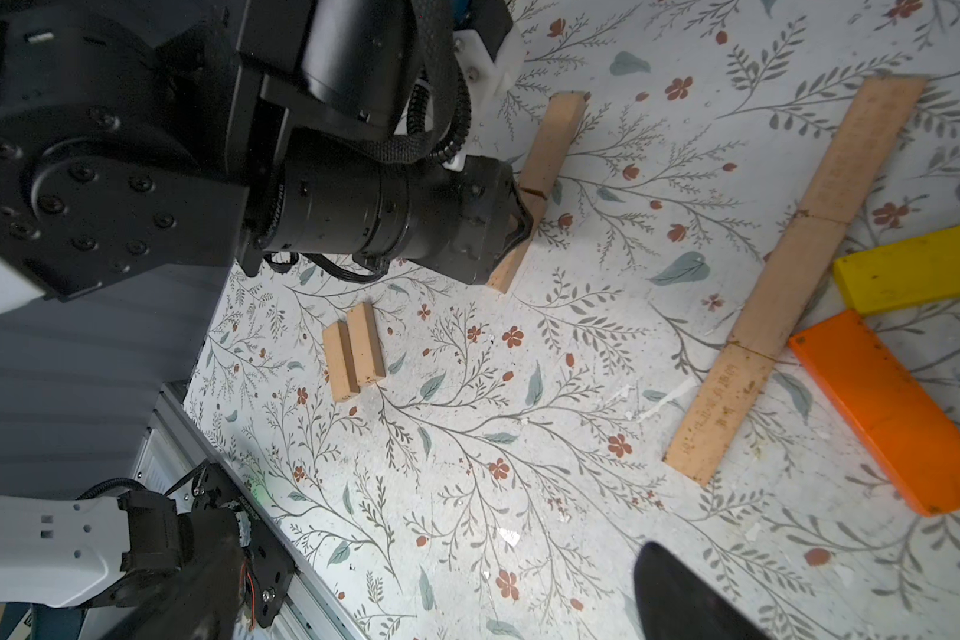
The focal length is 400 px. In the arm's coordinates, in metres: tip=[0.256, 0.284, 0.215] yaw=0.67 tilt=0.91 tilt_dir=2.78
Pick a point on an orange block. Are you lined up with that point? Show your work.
Orange block: pixel (845, 346)
Spot straight below the gripper: (612, 501)
Offset right in the image: about 0.122 m
Offset up in the image: about 0.075 m
Image right, in the arm's axes = (cos(yaw), sin(yaw)) = (cos(0.67), sin(0.67)) = (0.784, 0.621)
Image up, in the arm's axes = (-sin(yaw), cos(yaw)) = (-0.621, 0.784)
Move = offset right * image right + offset up * image up = 0.122 * (0.784, 0.621) + 0.075 * (-0.621, 0.784) = (0.049, 0.135) m
Goal = tip + move = (0.256, 0.284) + (0.049, 0.135) = (0.305, 0.419) m
Length of the move = sqrt(0.049^2 + 0.135^2) = 0.144 m
Lined up (within 0.02 m)? 0.144 >= 0.02, so no
